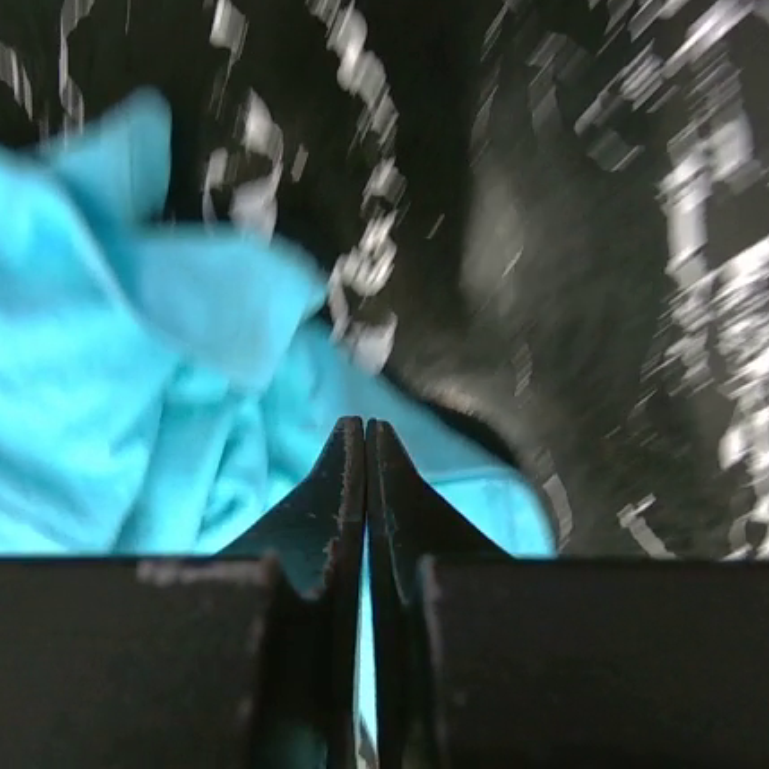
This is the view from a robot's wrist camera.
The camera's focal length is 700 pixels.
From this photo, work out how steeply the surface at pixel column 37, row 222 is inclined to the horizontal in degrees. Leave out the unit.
15

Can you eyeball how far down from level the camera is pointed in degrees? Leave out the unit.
71

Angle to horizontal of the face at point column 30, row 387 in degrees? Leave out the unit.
14

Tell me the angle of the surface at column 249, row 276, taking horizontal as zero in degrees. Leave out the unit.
37

